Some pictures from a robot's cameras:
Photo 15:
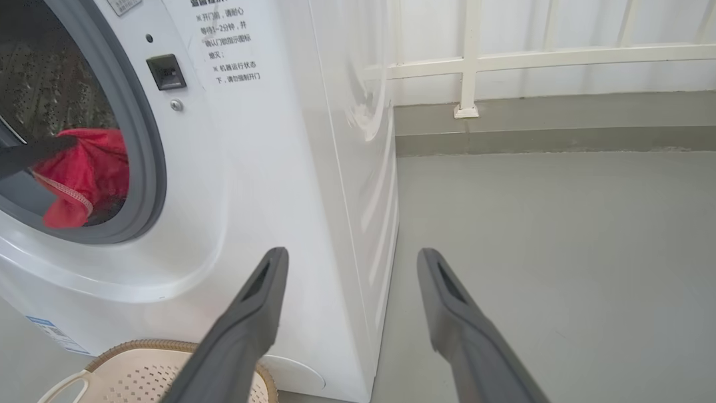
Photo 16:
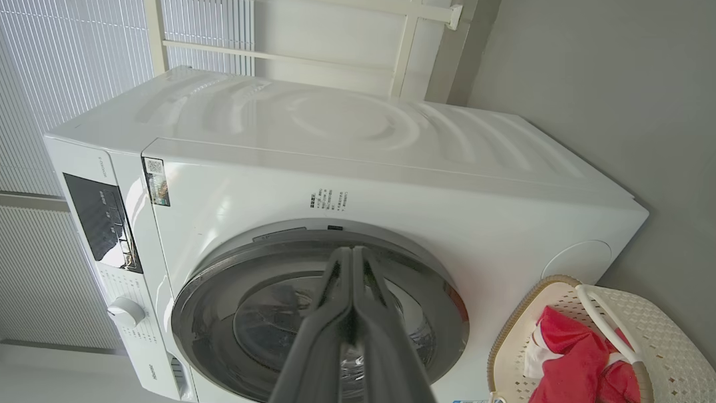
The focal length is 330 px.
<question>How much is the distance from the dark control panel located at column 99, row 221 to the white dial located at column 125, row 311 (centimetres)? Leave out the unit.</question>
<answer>15.0</answer>
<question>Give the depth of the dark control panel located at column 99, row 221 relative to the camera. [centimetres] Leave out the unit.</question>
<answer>40.6</answer>
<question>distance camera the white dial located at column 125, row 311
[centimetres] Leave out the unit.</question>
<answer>46.2</answer>
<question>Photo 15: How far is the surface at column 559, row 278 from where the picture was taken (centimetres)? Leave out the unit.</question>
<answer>59.4</answer>
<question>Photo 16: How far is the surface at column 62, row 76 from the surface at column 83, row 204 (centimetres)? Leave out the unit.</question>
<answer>101.4</answer>
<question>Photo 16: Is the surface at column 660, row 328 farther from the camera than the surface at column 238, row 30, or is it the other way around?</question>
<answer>surface at column 238, row 30</answer>
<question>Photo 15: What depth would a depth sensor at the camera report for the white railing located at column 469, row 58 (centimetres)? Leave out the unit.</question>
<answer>91.1</answer>
